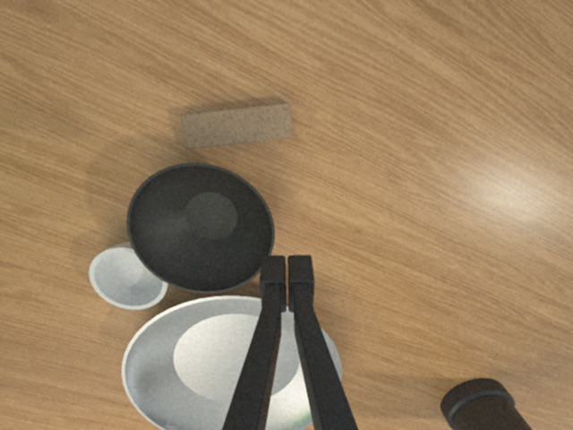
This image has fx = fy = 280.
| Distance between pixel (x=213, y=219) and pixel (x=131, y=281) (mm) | 110 millimetres |
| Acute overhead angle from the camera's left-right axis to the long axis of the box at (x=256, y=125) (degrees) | 6 deg |
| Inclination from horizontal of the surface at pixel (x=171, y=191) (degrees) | 44 deg |
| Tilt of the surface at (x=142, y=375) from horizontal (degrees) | 32 deg |
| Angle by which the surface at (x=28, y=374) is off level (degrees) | 0 deg |
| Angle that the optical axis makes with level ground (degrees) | 67 deg |
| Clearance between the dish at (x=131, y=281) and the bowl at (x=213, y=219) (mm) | 8 millimetres |
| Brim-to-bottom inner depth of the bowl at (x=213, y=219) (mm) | 36 millimetres |
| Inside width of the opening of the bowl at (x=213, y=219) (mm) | 111 millimetres |
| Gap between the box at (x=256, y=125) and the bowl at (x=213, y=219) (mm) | 20 millimetres |
